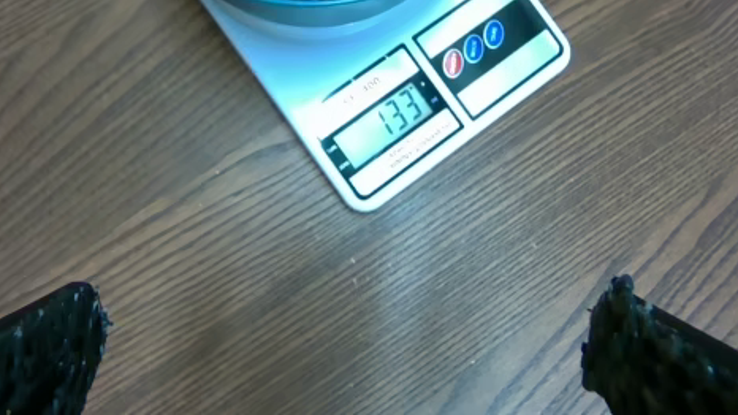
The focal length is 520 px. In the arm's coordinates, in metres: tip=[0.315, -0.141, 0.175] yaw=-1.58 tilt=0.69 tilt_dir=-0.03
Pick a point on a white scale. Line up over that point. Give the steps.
White scale: at (482, 97)
Going straight down, the gripper lands at: (347, 275)
Error right in the image ≈ 0.070 m
Error up in the image ≈ 0.095 m
Image right, in the arm's axes = (cos(yaw), sin(yaw)) = (cos(-1.58), sin(-1.58)) = (-0.009, -1.000)
Image up, in the arm's axes = (-sin(yaw), cos(yaw)) = (1.000, -0.009)
Move = error right × image right + error up × image up = 0.070 × (-0.009, -1.000) + 0.095 × (1.000, -0.009) = (0.094, -0.071) m
New position = tip + move = (0.315, -0.141) + (0.094, -0.071) = (0.409, -0.212) m
Length of the move = √(0.094² + (-0.071)²) = 0.118 m
Lined up to begin with (within 0.02 m)? 0.118 ≥ 0.02, so no
